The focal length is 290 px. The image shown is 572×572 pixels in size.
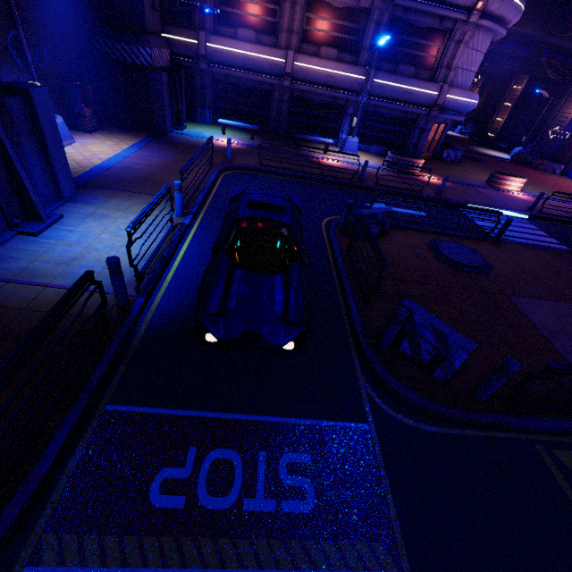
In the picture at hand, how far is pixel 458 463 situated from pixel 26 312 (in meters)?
7.79

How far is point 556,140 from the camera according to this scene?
28.0 metres

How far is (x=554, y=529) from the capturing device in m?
4.03

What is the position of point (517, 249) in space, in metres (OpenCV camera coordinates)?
(9.13, -1.43, 11.30)

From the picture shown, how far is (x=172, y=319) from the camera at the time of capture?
5844mm

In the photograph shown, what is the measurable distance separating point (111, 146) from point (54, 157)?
602 cm

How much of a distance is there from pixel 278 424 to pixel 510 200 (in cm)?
1989

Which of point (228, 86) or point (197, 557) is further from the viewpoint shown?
point (228, 86)

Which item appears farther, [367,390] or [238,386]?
[367,390]

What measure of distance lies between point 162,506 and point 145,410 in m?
1.32

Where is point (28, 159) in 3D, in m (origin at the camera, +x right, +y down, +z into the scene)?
(-6.35, -3.11, 7.04)

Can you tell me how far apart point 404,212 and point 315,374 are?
1038 cm

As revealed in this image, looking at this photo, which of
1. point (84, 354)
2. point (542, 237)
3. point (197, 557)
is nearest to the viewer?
point (197, 557)

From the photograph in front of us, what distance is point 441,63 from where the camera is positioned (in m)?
17.7

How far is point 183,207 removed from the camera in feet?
30.1

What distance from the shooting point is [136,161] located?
1186cm

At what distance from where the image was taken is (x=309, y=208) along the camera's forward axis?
1153 cm

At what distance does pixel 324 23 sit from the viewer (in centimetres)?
1683

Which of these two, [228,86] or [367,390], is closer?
[367,390]

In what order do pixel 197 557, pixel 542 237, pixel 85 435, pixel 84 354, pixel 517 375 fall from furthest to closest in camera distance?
pixel 542 237, pixel 517 375, pixel 84 354, pixel 85 435, pixel 197 557

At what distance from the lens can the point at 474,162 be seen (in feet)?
83.6

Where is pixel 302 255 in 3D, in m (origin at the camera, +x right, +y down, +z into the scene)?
(0.36, -0.67, 6.21)

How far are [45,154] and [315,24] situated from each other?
56.4ft
